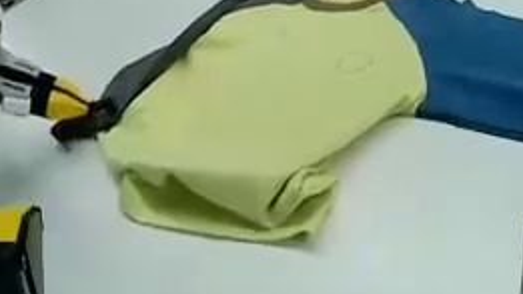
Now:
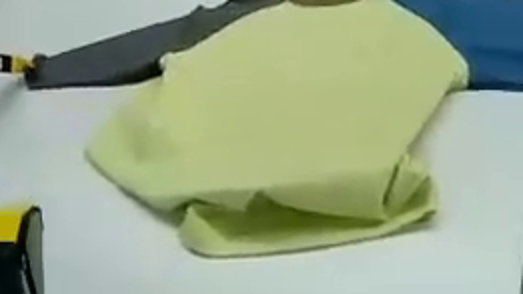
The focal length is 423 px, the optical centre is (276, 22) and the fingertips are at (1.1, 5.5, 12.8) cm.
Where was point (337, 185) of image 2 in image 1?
[233, 181]
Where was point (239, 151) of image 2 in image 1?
[185, 136]
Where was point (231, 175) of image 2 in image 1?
[166, 154]
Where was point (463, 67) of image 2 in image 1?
[421, 91]
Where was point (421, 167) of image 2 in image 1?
[317, 186]
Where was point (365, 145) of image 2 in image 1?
[278, 150]
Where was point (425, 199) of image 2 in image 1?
[305, 218]
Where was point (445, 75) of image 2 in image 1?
[395, 96]
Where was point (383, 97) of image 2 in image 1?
[328, 108]
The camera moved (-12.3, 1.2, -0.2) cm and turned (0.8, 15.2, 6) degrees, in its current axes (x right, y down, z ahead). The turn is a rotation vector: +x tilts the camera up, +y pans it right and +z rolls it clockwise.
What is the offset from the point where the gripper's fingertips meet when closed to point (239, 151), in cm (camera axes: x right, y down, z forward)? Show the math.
Same point in image 1: (185, 136)
Lens distortion: small
Without the rotation = (185, 136) rotated by (-0.8, -15.2, -6) degrees = (72, 170)
Parallax in x = 72 − 239 = -167 px
Pixels from centre = 72 − 276 = -204 px
Depth = (focal length × move right − pixels from centre × move ahead) ÷ parallax = (423 × (-12.3) − (-204) × (-0.2)) ÷ (-167) = (-5202.9 − 40.8) ÷ (-167) = -5243.7 ÷ (-167) = 31.4 cm
Right of the camera ≈ -2.9 cm
Down from the camera ≈ 9.9 cm
Offset = (right, down, depth) − fingertips = (-2.9, 9.9, 31.4) − (1.1, 5.5, 12.8) = (-4.0, 4.4, 18.6) cm
Between the fingers? no
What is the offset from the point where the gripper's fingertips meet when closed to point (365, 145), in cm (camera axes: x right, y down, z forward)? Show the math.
Same point in image 1: (278, 150)
Lens distortion: small
Without the rotation = (278, 150) rotated by (-0.8, -15.2, -6) degrees = (178, 166)
Parallax in x = 178 − 365 = -187 px
Pixels from centre = 178 − 276 = -98 px
Depth = (focal length × move right − pixels from centre × move ahead) ÷ parallax = (423 × (-12.3) − (-98) × (-0.2)) ÷ (-187) = (-5202.9 − 19.6) ÷ (-187) = -5222.5 ÷ (-187) = 27.9 cm
Right of the camera ≈ 6.1 cm
Down from the camera ≈ 8.5 cm
Offset = (right, down, depth) − fingertips = (6.1, 8.5, 27.9) − (1.1, 5.5, 12.8) = (5.0, 3.0, 15.1) cm
Between the fingers? no
